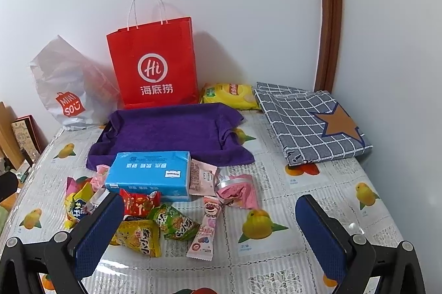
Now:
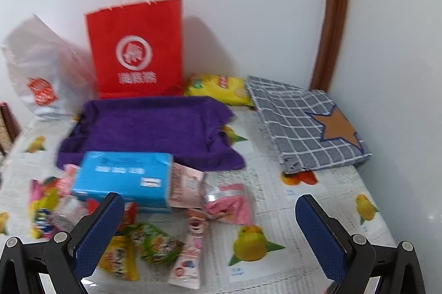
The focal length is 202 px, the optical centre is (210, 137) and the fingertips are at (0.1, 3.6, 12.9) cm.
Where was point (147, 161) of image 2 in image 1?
[169, 157]
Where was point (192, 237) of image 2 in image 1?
[208, 218]
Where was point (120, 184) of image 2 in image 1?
[146, 177]
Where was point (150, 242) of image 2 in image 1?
[172, 221]
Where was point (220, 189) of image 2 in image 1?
[230, 177]
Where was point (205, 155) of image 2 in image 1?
[218, 152]
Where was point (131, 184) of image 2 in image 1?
[156, 176]
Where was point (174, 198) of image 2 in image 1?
[193, 187]
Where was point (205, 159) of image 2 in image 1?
[218, 155]
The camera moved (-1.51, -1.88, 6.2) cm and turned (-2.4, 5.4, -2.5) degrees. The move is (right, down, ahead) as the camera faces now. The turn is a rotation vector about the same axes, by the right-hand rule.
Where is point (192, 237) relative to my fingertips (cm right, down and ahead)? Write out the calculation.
Match in image 1: (208, 218)
Lens distortion: too large to triangulate
Depth by eye: about 24.7 cm
Right of the camera: about -2.4 cm
Down from the camera: about 13.5 cm
Offset = (right, down, depth) - fingertips = (-2.4, 13.5, 24.7) - (0.1, 3.6, 12.9) = (-2.5, 9.9, 11.8) cm
Between the fingers? no
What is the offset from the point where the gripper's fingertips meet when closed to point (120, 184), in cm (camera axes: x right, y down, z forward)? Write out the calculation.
Match in image 1: (146, 177)
Lens distortion: too large to triangulate
Depth by eye: about 26.5 cm
Right of the camera: about -12.9 cm
Down from the camera: about 6.8 cm
Offset = (right, down, depth) - fingertips = (-12.9, 6.8, 26.5) - (0.1, 3.6, 12.9) = (-13.0, 3.2, 13.6) cm
Between the fingers? no
